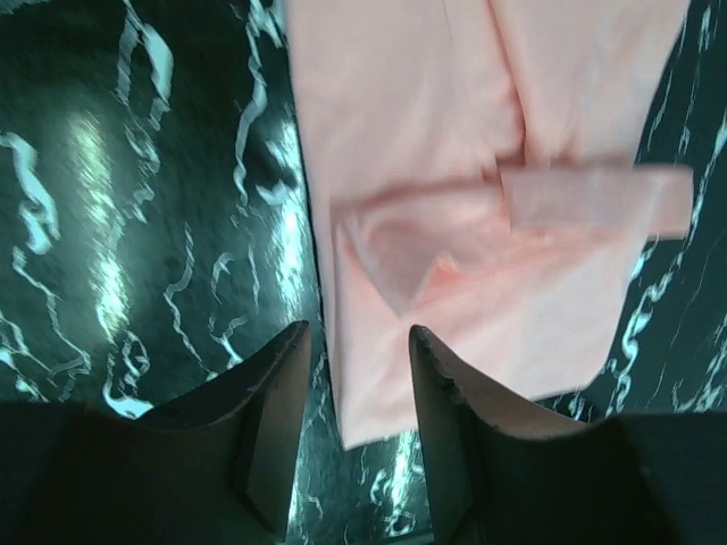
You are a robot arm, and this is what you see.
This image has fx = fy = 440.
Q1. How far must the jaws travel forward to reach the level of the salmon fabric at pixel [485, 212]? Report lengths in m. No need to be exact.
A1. Ignoring sideways offset, the salmon fabric at pixel [485, 212] is ahead of the fingertips along the approach axis by 0.11 metres.

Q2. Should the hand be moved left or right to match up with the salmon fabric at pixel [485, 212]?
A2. For alignment with the salmon fabric at pixel [485, 212], the direction of travel is right.

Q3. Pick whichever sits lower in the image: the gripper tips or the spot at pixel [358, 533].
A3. In the image, the spot at pixel [358, 533] appears lower than the gripper tips.

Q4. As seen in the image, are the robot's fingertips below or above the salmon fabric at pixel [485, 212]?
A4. In the image, the robot's fingertips are below the salmon fabric at pixel [485, 212].

